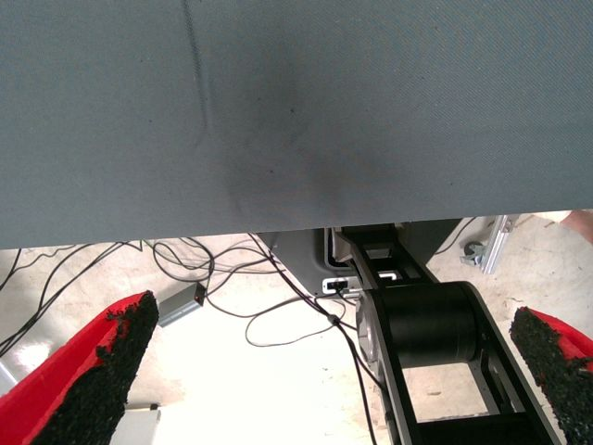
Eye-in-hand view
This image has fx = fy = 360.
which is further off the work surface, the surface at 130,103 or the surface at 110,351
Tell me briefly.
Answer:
The surface at 110,351 is higher.
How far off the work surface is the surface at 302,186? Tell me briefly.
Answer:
It's 0.0 cm up.
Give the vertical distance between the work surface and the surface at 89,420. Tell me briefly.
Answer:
It's 15.5 cm up.
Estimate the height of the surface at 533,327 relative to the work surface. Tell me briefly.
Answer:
Its height is 13.9 cm.
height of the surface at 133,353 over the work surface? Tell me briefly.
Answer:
Its height is 13.8 cm.
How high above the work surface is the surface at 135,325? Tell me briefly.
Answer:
It's 13.4 cm up.
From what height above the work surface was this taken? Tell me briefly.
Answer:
It's 19.2 cm up.
